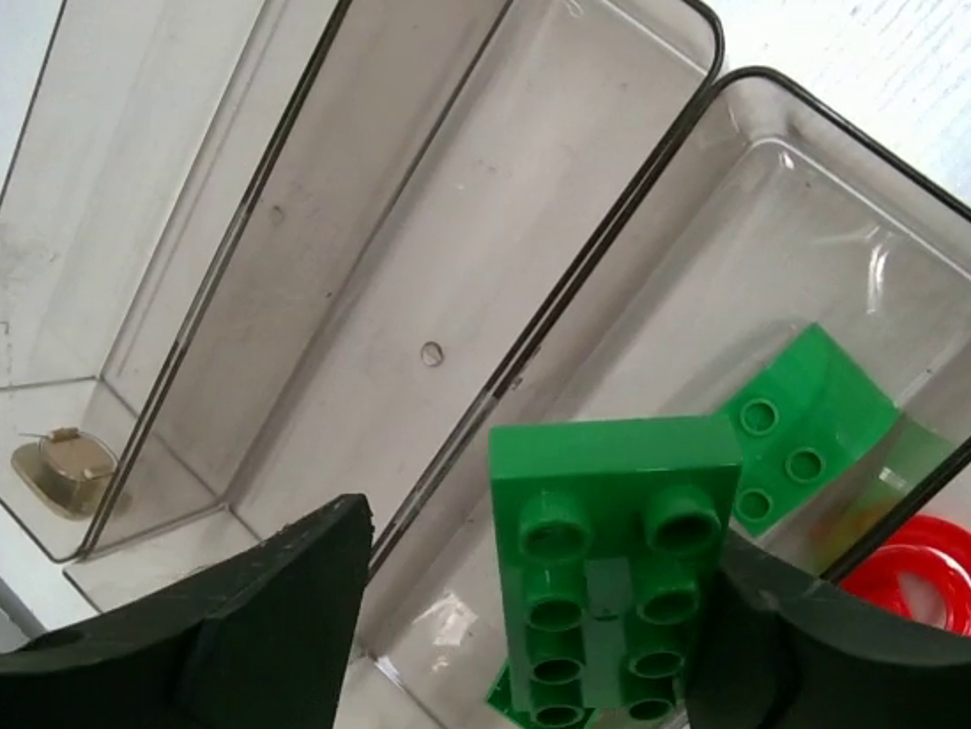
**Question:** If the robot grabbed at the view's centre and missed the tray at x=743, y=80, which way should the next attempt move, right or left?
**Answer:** right

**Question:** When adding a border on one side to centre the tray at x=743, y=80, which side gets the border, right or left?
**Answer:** right

